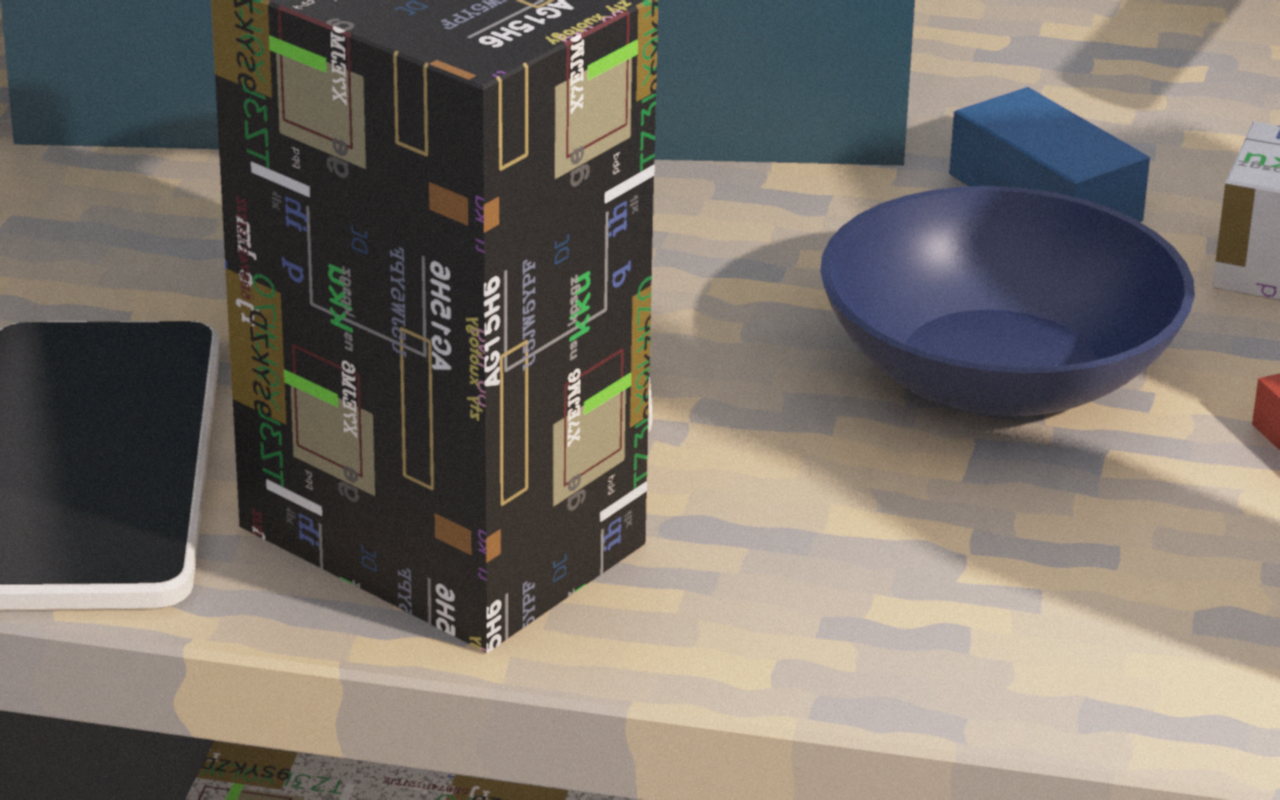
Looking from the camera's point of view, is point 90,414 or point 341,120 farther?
point 90,414

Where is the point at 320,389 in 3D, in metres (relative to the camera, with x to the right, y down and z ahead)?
(-0.085, -0.003, 0.901)

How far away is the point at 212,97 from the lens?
113.2cm

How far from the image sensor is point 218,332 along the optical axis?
1041mm

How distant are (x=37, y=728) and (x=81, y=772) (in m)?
0.080

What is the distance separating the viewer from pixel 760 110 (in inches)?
44.52

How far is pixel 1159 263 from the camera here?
3.379 feet

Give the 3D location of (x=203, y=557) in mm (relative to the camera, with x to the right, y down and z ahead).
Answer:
(-121, 44, 939)

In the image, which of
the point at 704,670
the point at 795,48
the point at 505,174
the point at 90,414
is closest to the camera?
the point at 505,174

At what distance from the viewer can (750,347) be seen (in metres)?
1.039

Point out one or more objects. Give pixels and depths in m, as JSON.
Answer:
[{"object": "block", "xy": [1046, 152], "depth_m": 1.098}]

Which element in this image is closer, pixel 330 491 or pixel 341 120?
pixel 341 120

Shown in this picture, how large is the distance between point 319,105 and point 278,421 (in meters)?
0.104

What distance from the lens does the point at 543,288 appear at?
863mm

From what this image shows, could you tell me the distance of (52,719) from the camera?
159.6 centimetres

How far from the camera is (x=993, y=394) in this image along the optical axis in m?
0.975

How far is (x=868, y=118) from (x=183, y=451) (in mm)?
285

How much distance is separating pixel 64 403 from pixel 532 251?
20.0cm
